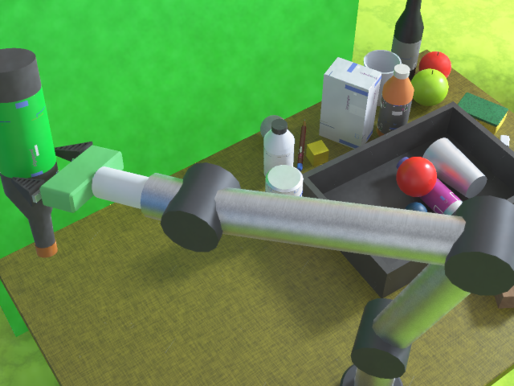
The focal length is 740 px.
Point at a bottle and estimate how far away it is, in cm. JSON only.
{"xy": [278, 145], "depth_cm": 138.5}
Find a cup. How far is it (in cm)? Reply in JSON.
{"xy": [455, 168], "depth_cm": 138.5}
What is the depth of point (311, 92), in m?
2.011
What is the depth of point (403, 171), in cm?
133.8
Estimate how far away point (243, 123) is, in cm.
192.5
